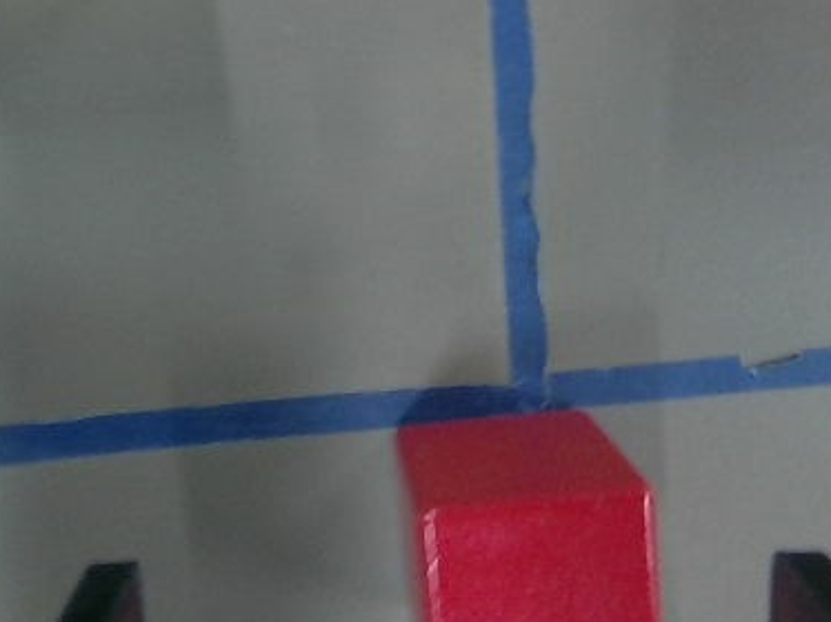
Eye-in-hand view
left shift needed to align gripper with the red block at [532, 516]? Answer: No.
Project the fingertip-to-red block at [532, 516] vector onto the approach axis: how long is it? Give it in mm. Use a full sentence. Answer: To be level with the red block at [532, 516], the gripper must still advance 47 mm.
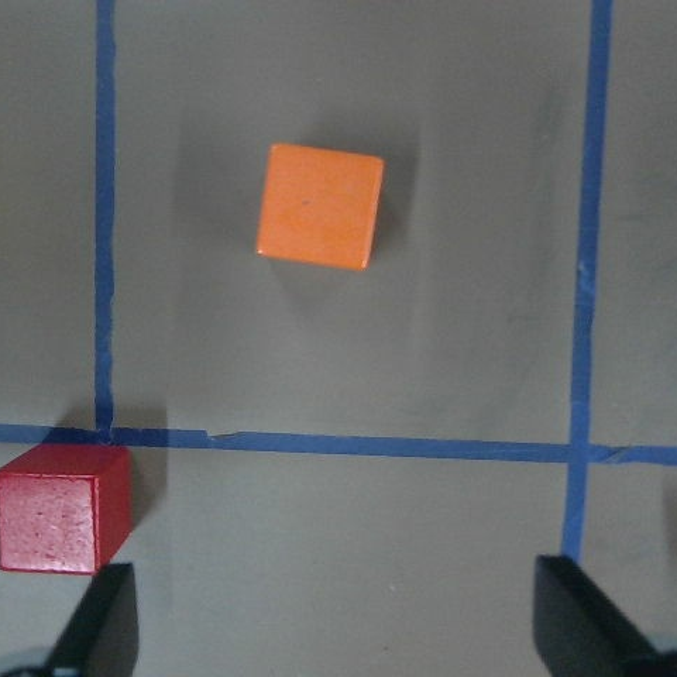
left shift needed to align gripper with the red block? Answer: Yes.
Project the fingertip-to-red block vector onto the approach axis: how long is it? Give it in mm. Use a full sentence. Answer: To be level with the red block, the gripper must still advance 137 mm.
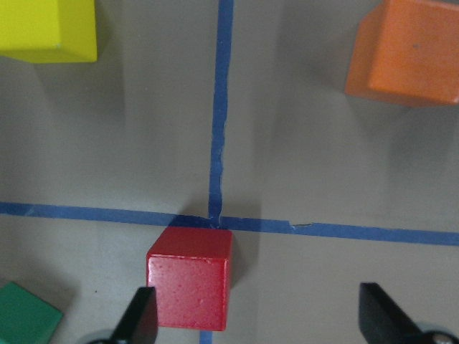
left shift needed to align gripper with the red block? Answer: Yes.
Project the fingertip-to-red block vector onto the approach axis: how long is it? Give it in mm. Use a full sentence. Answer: To be level with the red block, the gripper must still advance 38 mm.
